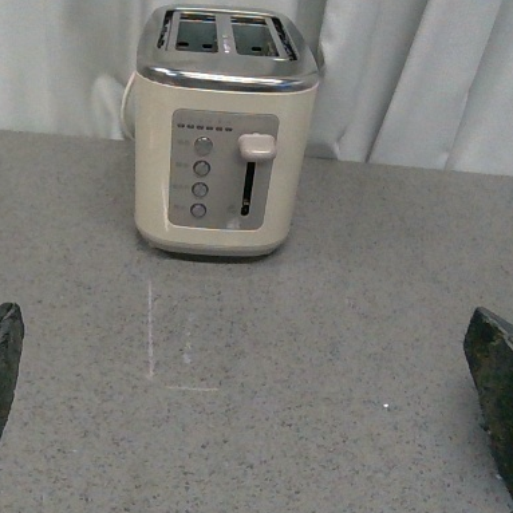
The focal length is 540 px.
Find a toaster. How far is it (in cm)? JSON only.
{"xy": [224, 82], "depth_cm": 41.0}
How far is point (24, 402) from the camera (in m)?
0.37
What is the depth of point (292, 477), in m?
0.33
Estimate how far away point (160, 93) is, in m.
0.42
